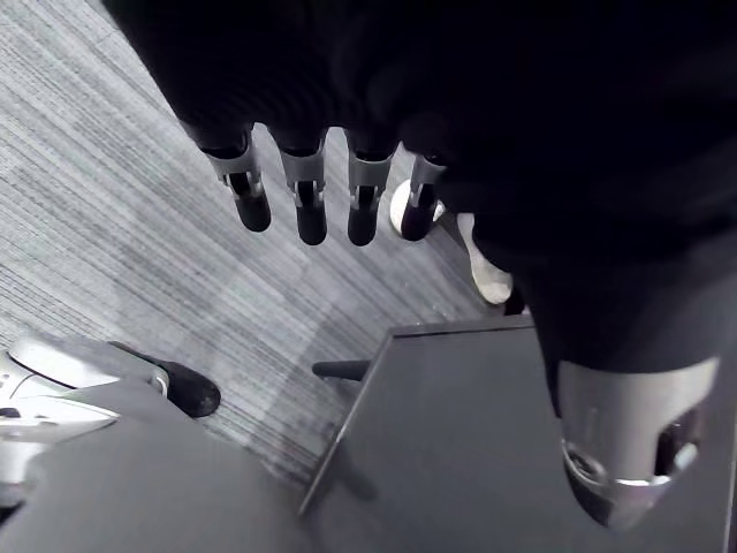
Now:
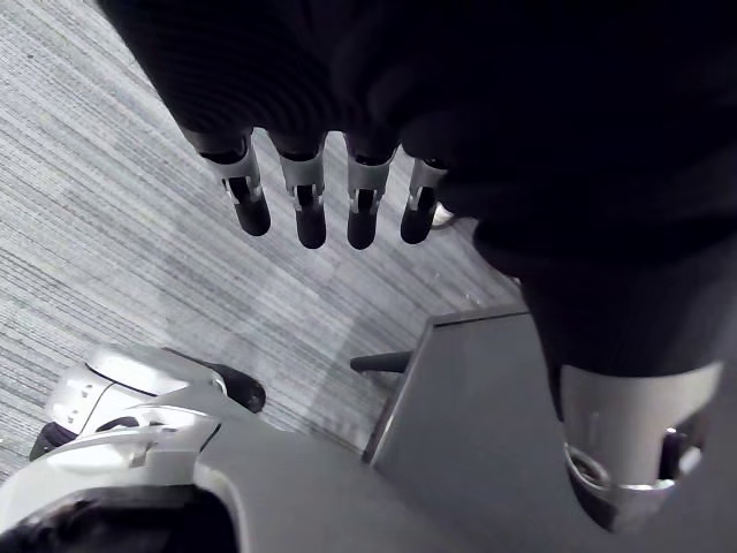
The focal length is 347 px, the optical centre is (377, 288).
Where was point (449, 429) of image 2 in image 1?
[401, 442]
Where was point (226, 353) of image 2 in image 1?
[181, 350]
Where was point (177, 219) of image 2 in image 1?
[137, 207]
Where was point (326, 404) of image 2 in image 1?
[284, 409]
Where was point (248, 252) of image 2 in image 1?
[212, 248]
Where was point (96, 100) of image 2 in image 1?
[57, 76]
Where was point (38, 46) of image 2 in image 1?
[2, 16]
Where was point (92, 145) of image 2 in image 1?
[49, 123]
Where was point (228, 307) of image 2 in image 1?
[186, 303]
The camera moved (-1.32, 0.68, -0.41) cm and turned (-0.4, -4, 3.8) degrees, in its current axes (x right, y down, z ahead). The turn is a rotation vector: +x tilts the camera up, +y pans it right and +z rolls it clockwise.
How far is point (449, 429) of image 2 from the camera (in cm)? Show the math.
Match in image 1: (401, 442)
Lens distortion: small
Without the rotation = (401, 442) rotated by (0.4, 4, -3.8) degrees = (436, 438)
Parallax in x = 436 - 449 = -13 px
Pixels from centre = 436 - 377 = 59 px
Depth = (focal length * move right - pixels from centre * move ahead) / parallax = (347 * (-1.32) - 59 * (-0.41)) / (-13) = (-458.04 - (-24.19)) / (-13) = -433.85 / (-13) = 33.4 cm
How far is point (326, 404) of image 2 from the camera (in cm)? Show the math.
Match in image 1: (284, 409)
Lens distortion: small
Without the rotation = (284, 409) rotated by (0.4, 4, -3.8) degrees = (318, 409)
Parallax in x = 318 - 326 = -8 px, too small to triangulate
Depth by eye: about 61.5 cm
